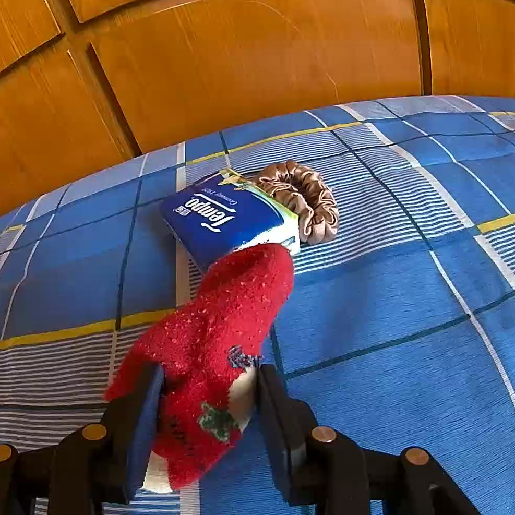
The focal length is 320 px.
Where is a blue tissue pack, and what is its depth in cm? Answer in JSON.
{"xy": [228, 225], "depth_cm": 15.6}
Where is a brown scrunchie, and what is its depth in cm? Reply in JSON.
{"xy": [304, 199], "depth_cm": 16.5}
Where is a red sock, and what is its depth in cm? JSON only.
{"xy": [218, 330], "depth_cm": 10.4}
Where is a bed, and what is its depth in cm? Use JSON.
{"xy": [453, 340], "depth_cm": 10.8}
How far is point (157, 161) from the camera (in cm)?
29.1
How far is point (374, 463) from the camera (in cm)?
6.6
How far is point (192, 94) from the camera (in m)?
0.300
